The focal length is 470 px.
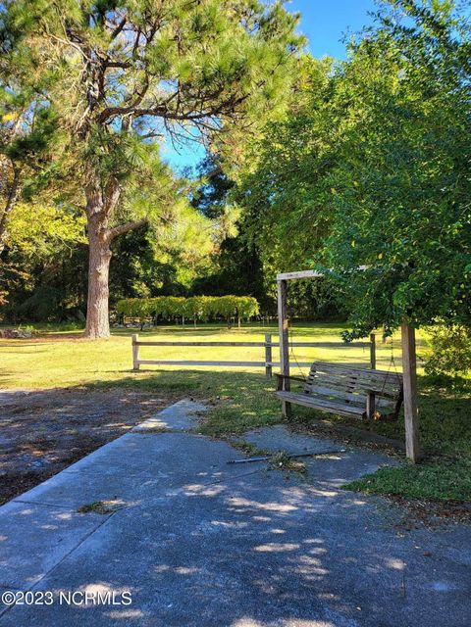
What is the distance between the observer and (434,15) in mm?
4242

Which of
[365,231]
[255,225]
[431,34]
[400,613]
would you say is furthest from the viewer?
[255,225]

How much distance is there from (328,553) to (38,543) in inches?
76.4

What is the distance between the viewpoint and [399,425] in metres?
6.36

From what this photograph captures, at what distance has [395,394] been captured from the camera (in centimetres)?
551

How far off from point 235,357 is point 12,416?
322 inches

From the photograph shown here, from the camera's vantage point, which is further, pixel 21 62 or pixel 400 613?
pixel 21 62

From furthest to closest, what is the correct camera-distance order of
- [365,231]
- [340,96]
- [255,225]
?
[255,225] → [340,96] → [365,231]

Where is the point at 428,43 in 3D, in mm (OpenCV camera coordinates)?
(1727, -2421, 4234)

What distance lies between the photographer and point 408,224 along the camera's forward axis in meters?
3.09

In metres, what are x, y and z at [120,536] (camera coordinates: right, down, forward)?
(-0.80, 1.56, 3.30)

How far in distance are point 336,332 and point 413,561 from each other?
21.8 m

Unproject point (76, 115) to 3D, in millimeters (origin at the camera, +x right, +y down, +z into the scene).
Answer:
(-4887, -6090, 14492)

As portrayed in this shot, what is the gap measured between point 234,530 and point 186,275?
36612 mm

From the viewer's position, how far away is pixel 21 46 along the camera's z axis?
13.0 metres

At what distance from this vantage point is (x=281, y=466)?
468 centimetres

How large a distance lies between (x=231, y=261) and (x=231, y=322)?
6420 mm

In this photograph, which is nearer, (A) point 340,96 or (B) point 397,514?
(B) point 397,514

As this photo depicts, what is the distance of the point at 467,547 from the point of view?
3.12 metres

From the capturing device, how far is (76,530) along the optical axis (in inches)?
133

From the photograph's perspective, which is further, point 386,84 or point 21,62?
point 21,62

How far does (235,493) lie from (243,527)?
0.62 meters

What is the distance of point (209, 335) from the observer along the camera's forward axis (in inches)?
906
